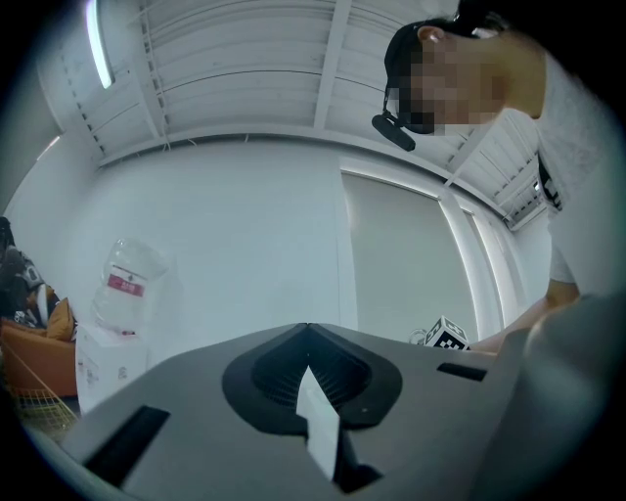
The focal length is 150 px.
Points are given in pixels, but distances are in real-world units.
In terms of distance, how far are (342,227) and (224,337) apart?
0.904 m

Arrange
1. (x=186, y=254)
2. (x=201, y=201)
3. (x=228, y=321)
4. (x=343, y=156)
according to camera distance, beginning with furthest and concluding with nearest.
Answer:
(x=343, y=156) > (x=201, y=201) > (x=186, y=254) > (x=228, y=321)

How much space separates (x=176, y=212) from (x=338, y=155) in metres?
1.576

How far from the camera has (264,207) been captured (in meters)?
0.928

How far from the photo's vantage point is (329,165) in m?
1.260

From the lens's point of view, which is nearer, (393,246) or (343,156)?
(393,246)

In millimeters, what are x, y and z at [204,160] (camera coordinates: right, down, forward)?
(-1033, -884, 1119)

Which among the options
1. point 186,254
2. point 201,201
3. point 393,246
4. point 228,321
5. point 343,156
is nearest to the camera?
point 228,321

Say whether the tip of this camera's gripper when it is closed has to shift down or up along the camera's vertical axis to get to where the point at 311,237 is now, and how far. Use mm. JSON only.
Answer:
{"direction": "up", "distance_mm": 138}

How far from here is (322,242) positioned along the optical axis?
2.845ft

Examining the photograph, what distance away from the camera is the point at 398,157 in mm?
1391

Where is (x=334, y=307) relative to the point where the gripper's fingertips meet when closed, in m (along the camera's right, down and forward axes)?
(0.107, 0.228, 0.591)

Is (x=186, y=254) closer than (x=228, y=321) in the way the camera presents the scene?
No

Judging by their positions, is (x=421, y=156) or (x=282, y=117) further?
(x=421, y=156)

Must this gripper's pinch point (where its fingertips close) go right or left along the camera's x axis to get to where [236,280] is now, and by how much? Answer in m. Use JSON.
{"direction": "left", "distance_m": 0.389}

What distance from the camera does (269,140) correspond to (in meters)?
1.382

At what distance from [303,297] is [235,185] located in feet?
3.141

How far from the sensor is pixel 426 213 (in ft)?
4.852

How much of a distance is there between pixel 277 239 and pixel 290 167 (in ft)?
2.407

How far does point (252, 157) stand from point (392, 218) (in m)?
1.462

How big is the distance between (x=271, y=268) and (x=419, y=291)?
1.118 meters

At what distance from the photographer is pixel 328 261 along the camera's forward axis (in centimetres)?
81.5

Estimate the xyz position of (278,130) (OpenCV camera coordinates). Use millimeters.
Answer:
(-329, -1223, 1225)

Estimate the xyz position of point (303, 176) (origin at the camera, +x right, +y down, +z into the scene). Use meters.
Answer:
(-0.059, -0.615, 1.131)

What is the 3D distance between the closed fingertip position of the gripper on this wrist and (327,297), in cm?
64.1

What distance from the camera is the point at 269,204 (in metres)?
0.950

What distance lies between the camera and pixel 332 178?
3.844ft
